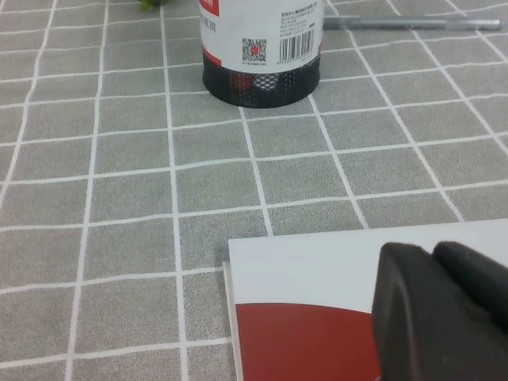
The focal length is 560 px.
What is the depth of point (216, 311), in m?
0.256
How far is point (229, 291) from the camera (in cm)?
26.3
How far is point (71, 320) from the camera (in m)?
0.258
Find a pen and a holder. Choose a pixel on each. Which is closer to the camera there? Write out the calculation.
Pen: pixel (410, 25), depth: about 44.0 cm
Holder: pixel (261, 29), depth: about 33.8 cm
Comparison: 33.8 < 44.0
Closer: holder
